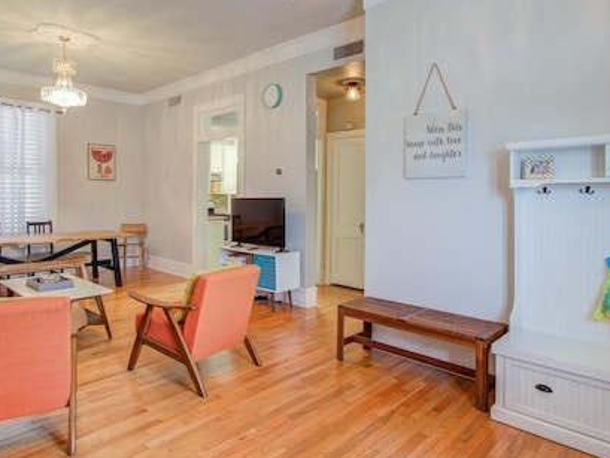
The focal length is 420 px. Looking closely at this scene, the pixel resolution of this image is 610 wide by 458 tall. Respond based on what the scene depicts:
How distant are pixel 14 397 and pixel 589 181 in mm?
3191

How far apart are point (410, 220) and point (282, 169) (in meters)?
2.10

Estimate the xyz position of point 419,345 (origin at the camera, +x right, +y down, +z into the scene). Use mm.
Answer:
(889, 895, 3387)

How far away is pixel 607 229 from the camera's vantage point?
97.6 inches

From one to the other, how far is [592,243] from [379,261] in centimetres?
150

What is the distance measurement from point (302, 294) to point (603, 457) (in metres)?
3.12

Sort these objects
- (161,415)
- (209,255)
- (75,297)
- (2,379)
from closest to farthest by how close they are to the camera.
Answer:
(2,379), (161,415), (75,297), (209,255)

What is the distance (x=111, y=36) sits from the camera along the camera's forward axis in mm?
4476

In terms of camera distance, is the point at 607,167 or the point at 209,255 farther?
the point at 209,255

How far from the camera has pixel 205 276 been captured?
108 inches

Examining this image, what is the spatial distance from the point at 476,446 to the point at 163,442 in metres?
1.64

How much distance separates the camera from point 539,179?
2.58m

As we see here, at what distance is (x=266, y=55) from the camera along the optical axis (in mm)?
5047

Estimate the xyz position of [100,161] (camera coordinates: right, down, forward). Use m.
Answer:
(-3.41, -1.13, 6.88)

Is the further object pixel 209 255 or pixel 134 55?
pixel 209 255

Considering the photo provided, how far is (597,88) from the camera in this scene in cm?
247

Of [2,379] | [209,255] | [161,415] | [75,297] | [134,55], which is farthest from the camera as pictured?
[209,255]

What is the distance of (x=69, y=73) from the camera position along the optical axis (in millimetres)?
4435

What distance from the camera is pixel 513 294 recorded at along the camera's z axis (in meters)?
2.86

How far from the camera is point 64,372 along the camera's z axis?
2171 mm

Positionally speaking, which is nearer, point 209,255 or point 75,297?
point 75,297

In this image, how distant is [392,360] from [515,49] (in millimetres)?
2410

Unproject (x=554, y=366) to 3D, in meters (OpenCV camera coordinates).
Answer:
(1.33, 0.72, 2.35)
